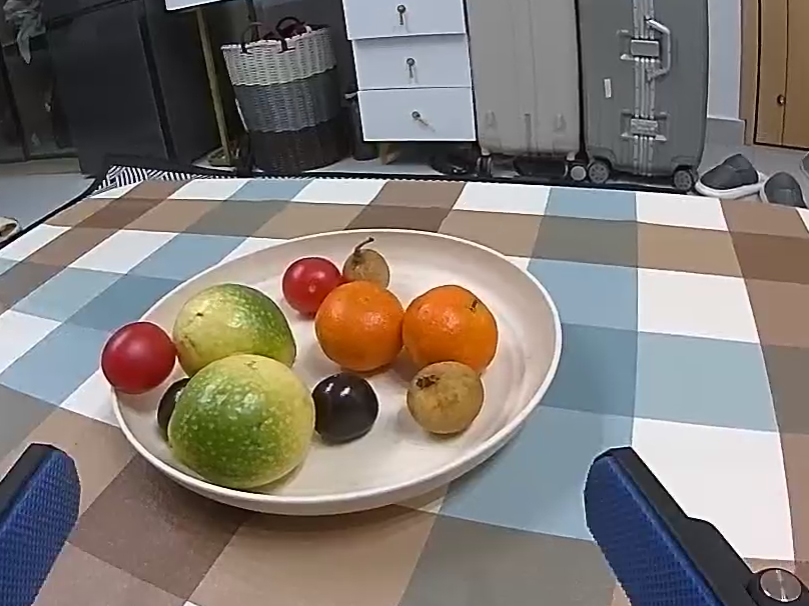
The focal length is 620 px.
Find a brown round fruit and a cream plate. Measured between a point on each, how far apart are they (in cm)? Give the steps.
Brown round fruit: at (445, 399), depth ≈ 22.1 cm
Cream plate: at (394, 462), depth ≈ 22.5 cm
Gap across the image ≈ 3.1 cm
Depth gap = 22.5 − 22.1 = 0.4 cm
Distance = √(gap across the image² + depth gap²) = √(3.1² + 0.4²) = 3.1 cm
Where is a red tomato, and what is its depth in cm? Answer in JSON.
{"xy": [139, 354], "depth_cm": 24.3}
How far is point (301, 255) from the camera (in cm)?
35.1
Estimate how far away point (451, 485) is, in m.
0.215
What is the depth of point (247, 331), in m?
0.247
